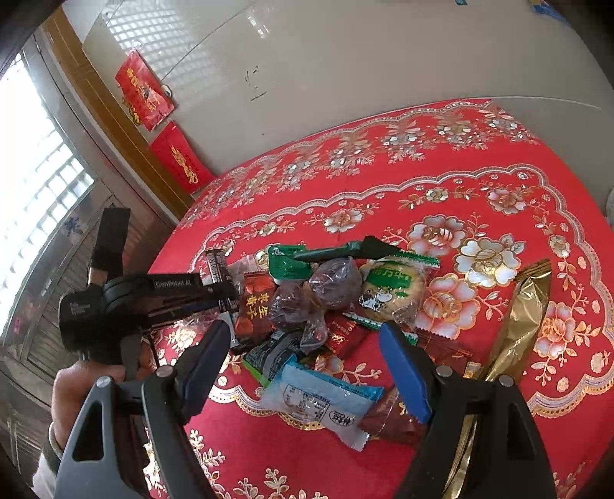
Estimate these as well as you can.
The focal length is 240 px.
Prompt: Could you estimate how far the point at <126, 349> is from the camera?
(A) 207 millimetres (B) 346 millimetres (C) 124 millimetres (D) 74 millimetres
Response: C

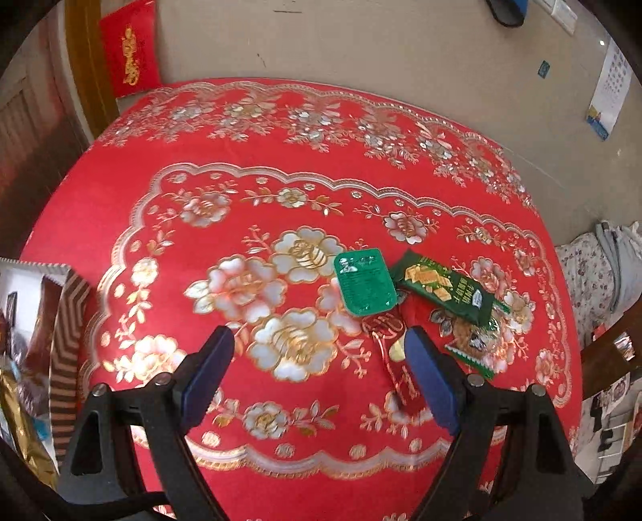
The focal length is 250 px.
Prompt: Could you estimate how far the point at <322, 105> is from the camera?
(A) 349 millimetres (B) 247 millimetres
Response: A

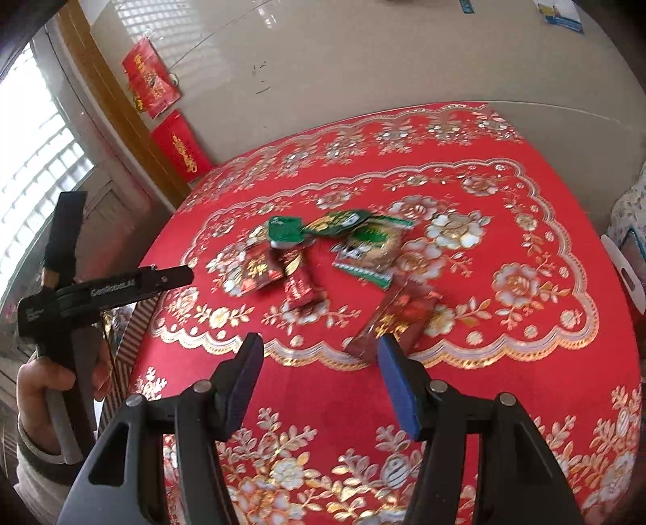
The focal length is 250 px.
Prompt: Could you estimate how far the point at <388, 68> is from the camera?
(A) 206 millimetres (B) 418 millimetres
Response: B

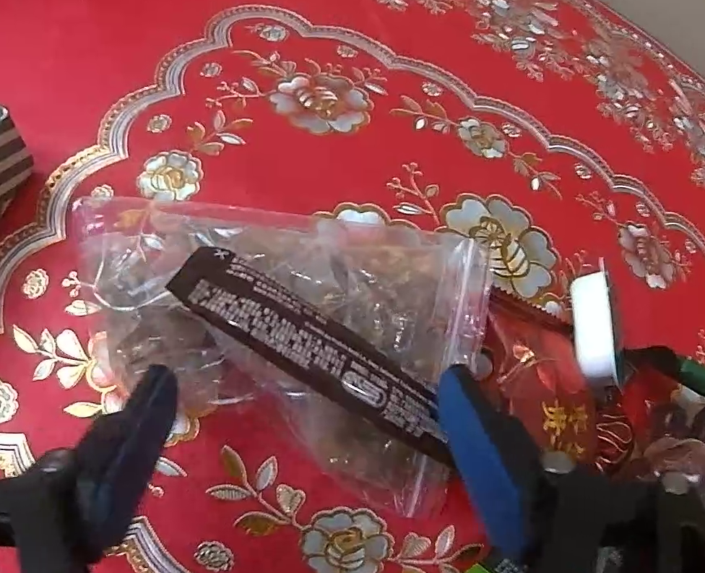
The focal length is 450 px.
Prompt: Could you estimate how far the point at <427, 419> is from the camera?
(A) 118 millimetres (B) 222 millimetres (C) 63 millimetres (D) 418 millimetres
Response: A

